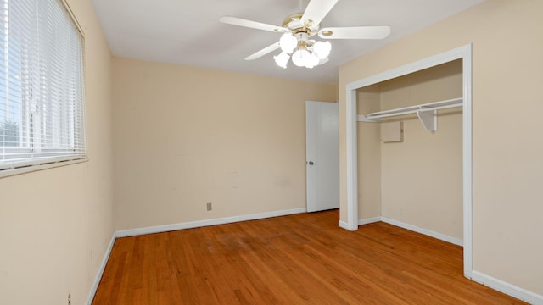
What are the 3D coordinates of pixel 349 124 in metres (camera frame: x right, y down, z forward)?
(1.12, -0.41, 3.73)

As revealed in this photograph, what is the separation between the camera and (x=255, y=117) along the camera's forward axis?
4438 mm

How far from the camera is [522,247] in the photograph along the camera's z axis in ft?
6.77

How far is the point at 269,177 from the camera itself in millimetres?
4555

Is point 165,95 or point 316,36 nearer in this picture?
point 316,36

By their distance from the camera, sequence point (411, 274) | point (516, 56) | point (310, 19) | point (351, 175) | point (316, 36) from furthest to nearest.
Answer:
point (351, 175), point (316, 36), point (411, 274), point (516, 56), point (310, 19)

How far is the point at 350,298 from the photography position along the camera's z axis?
2.09m

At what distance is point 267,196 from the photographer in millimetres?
4527

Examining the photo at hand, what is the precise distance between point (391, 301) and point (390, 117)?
2.73 metres

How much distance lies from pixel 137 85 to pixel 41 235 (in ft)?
9.46

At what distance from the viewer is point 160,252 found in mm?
3033

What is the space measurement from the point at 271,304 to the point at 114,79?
338 centimetres

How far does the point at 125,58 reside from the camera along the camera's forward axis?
3547 mm

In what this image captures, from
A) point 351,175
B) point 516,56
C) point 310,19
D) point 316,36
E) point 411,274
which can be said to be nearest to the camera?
point 310,19

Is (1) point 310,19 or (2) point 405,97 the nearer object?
(1) point 310,19

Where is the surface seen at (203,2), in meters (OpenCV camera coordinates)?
(-0.59, -1.29, 2.25)

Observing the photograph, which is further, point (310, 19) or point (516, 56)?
point (516, 56)

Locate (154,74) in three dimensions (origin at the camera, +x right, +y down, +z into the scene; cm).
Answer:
(-166, -111, 372)

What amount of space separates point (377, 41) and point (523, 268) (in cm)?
256

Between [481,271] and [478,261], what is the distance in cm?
8

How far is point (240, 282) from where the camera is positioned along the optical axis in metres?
2.35

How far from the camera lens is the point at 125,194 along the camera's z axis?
11.7 ft

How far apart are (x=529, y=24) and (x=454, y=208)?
2084 mm
